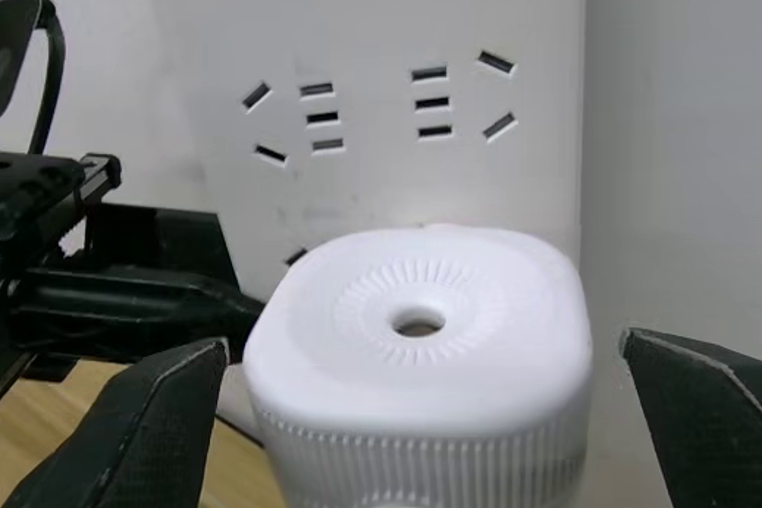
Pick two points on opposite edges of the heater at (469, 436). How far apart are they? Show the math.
True span ≈ 5.2 cm
Edge pixels: (260, 436), (586, 436)
Apparent span = 586 - 260 = 326 px
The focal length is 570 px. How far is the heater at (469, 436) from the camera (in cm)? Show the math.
Distance = focal length * true span / apparent span = 570 * 5.2 / 326 = 9.1 cm
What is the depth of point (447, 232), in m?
0.114
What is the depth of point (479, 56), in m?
0.108
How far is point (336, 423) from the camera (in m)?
0.083
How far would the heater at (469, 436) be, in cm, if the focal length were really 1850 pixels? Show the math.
Distance = focal length * true span / apparent span = 1850 * 5.2 / 326 = 29.5 cm
